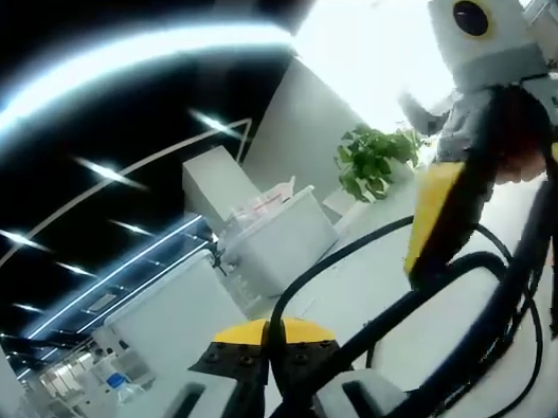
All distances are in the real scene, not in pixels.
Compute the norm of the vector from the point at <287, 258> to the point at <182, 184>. 322 centimeters
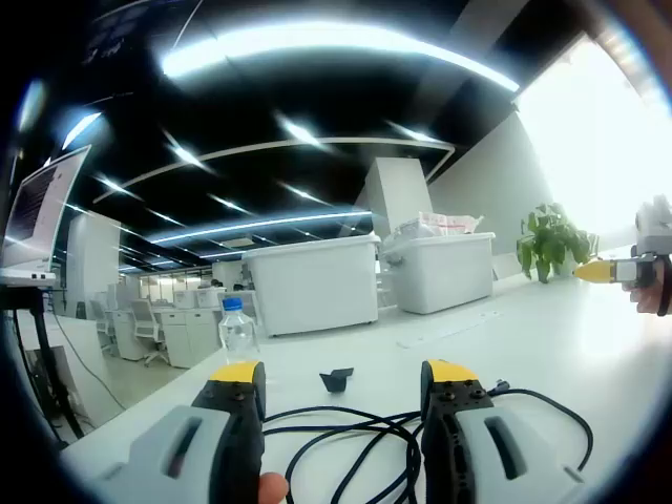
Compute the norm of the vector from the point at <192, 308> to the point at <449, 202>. 427 centimeters
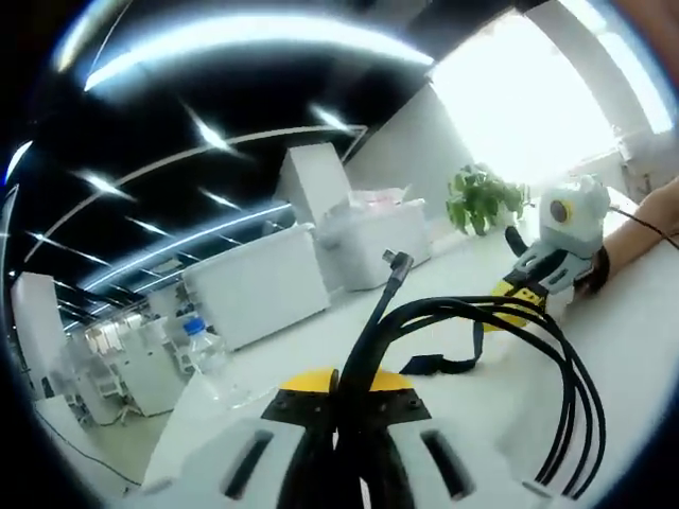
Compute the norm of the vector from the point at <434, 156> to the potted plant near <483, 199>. 216 centimeters
